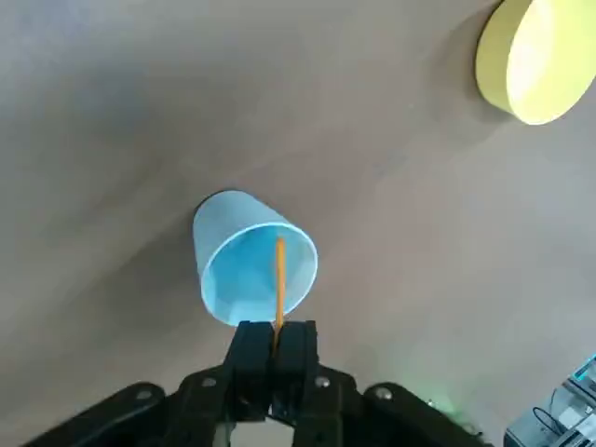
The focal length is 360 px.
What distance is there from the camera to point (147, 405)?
0.304 ft

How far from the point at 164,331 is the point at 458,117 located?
0.33m

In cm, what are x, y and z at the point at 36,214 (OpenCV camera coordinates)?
(-17.2, -0.8, 23.3)

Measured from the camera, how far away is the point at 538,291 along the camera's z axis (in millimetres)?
546

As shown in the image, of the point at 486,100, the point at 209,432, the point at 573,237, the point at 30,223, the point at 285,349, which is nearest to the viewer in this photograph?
the point at 209,432

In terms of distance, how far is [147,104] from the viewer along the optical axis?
23.2cm

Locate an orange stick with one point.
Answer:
(277, 279)

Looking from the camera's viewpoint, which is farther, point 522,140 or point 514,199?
point 514,199

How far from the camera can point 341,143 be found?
301mm

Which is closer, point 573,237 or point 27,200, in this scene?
point 27,200

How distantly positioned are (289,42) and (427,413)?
0.793 feet

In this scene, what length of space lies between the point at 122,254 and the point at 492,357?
572 mm

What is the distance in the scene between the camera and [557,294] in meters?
0.58

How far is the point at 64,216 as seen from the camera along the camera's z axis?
240 mm

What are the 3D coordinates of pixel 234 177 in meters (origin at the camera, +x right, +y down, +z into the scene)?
(-0.051, -0.038, 0.276)

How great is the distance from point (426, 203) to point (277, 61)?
0.21m

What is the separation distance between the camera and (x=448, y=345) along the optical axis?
0.51 metres

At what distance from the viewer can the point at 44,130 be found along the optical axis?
0.21 meters
